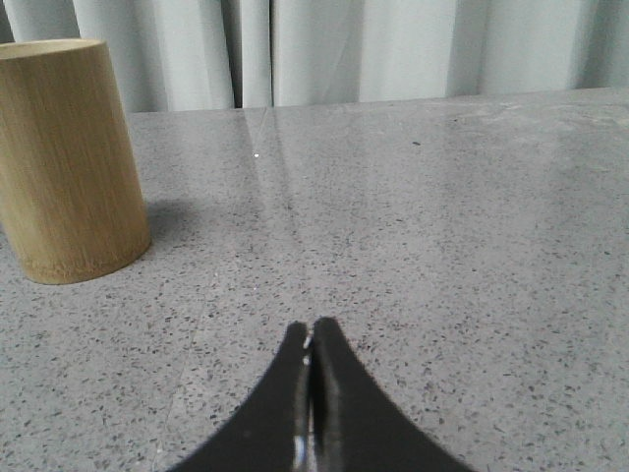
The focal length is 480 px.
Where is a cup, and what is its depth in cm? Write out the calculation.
Pixel: (73, 211)
Endpoints: (38, 41), (85, 279)
Span in pixels = √((85 - 38)² + (279 - 41)²) = 243 px
Actual span ≈ 14.7 cm
Depth = focal length · actual span / span in pixels = 480 · 14.7 / 243 = 29.0 cm
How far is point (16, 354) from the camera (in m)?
0.235
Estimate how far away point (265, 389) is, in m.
0.082
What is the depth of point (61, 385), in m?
0.215
